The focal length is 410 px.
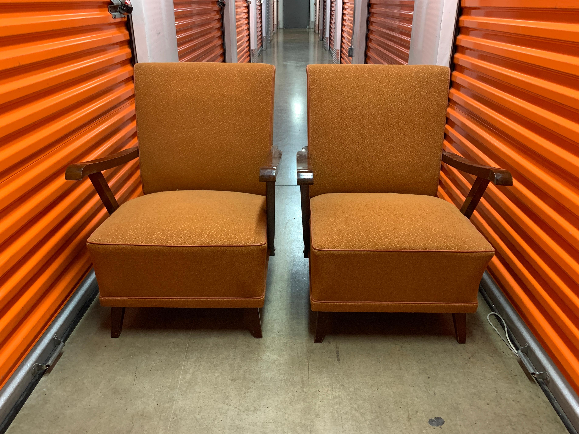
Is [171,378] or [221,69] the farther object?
[221,69]

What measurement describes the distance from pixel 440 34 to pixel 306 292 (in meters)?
1.70

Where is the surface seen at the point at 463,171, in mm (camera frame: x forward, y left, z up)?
(2029, -863, 224)

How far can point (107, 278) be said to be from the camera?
5.15 feet

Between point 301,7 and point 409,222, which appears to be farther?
point 301,7

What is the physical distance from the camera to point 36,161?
5.03 feet

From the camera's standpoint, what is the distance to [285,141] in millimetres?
4078

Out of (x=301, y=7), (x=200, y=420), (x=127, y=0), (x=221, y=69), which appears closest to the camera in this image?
(x=200, y=420)

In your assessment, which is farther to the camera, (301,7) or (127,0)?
(301,7)

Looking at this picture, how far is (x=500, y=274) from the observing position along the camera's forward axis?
1860 millimetres

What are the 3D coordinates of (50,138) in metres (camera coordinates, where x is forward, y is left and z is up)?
(1.59, 0.92, 0.30)

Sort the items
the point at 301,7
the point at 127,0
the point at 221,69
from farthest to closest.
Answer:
the point at 301,7 → the point at 127,0 → the point at 221,69

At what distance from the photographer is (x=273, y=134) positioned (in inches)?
168

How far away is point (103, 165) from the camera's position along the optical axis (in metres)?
1.68

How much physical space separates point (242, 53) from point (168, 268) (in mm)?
6240

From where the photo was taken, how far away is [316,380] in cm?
153

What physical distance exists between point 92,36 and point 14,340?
54.2 inches

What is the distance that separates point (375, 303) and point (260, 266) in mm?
473

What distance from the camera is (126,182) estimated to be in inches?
91.8

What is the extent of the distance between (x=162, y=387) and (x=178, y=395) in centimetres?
7

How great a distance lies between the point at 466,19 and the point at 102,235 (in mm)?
2172

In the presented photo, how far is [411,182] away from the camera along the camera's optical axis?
1909 millimetres

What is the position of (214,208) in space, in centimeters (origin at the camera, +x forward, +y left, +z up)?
(168, 31, 3)
